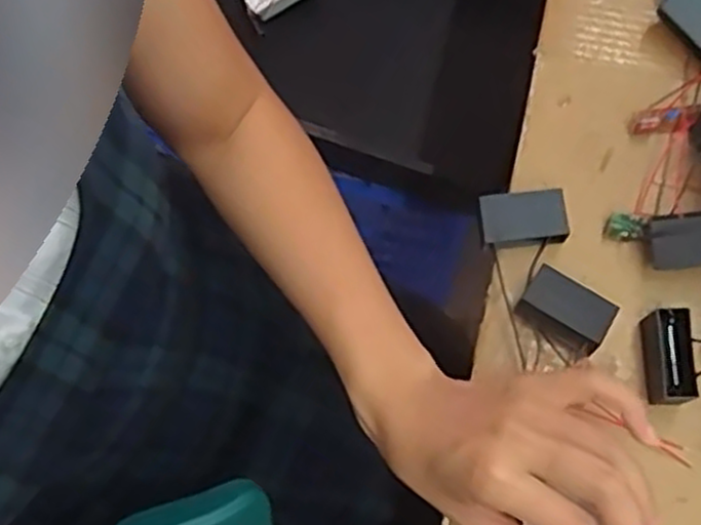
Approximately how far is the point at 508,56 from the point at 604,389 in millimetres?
597

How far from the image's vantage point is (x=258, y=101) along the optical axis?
0.455 metres

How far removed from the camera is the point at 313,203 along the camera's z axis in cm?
45.0

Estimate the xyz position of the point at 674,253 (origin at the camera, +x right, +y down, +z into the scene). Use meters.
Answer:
(0.180, -0.005, 0.428)

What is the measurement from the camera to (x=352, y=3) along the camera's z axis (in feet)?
3.054

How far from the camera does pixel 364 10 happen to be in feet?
3.052

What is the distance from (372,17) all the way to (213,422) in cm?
58.4

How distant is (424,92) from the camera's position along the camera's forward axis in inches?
36.30

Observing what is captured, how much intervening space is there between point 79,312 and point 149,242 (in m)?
0.048

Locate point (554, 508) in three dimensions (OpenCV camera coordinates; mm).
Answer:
(91, 110, 339)

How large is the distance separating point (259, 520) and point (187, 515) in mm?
41

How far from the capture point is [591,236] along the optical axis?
45.3 cm

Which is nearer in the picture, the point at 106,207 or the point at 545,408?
the point at 106,207

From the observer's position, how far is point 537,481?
34.5 cm

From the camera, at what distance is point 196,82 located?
40.5cm

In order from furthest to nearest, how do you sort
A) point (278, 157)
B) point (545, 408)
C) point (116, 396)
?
point (278, 157)
point (116, 396)
point (545, 408)

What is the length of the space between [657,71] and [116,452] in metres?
0.406

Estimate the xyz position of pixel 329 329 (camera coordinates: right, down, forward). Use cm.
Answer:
(-1.1, 3.7, 42.3)

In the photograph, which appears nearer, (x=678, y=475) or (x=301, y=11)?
(x=678, y=475)

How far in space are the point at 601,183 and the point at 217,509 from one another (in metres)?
0.293

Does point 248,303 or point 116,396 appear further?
point 248,303

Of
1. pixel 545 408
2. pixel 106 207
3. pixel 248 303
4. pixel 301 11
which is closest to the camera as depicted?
pixel 106 207

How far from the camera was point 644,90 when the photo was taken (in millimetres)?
474
